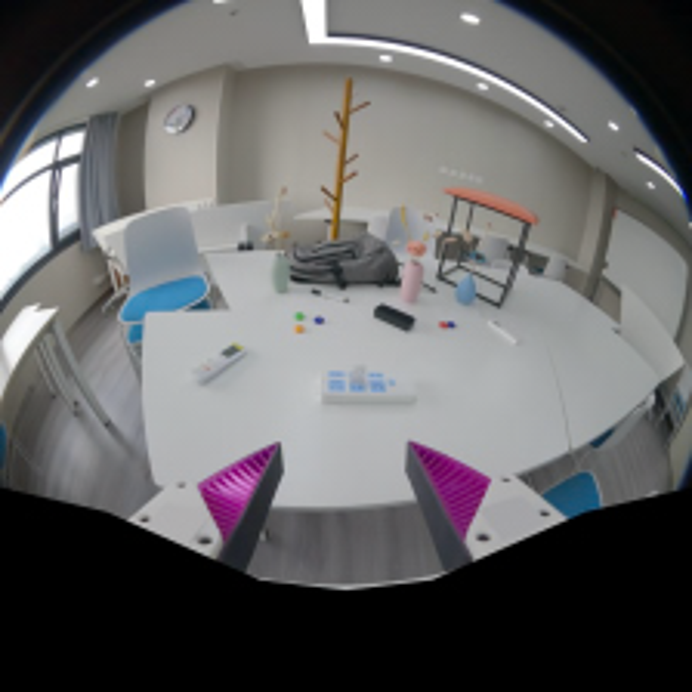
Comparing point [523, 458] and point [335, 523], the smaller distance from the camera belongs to point [523, 458].
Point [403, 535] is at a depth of ninety-nine centimetres.
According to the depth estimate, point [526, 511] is seven centimetres from the camera.
